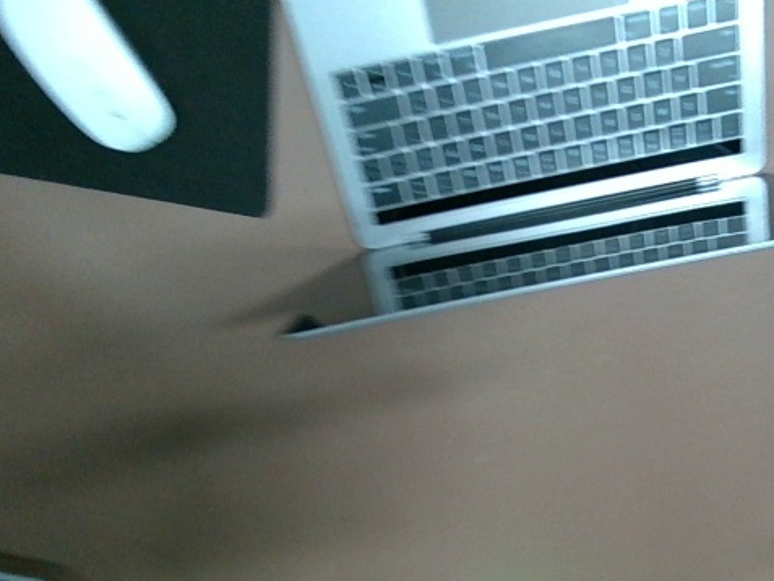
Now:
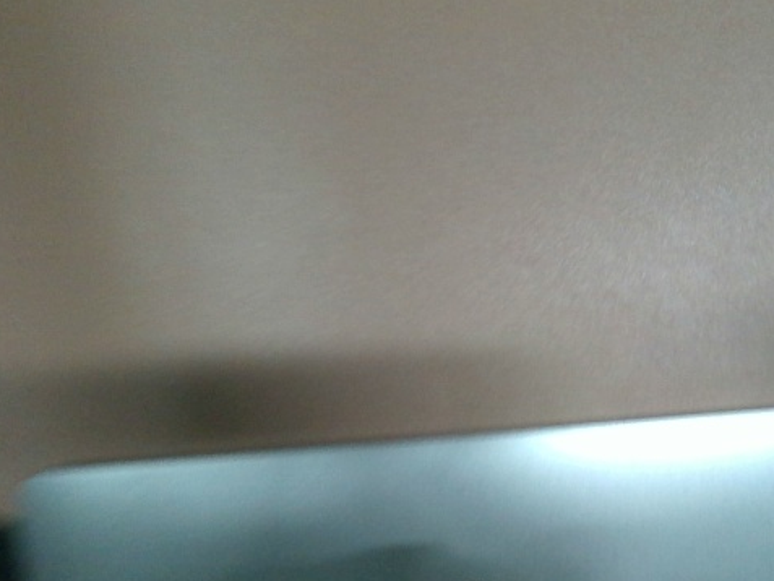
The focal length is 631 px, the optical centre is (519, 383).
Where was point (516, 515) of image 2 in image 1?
out of view
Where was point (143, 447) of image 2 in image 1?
out of view
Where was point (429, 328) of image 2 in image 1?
out of view
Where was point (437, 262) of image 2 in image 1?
out of view
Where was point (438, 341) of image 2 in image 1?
out of view
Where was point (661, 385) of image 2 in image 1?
out of view
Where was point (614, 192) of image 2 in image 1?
out of view
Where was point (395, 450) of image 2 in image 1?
out of view
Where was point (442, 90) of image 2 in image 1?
out of view
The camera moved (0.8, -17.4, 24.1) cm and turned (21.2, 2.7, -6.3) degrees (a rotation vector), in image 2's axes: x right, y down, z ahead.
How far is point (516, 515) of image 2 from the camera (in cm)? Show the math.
In image 1: out of view, so can't triangulate
Depth by eye ≈ 21.9 cm
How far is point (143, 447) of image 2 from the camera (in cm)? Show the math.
In image 1: out of view, so can't triangulate
Depth by eye ≈ 21.3 cm
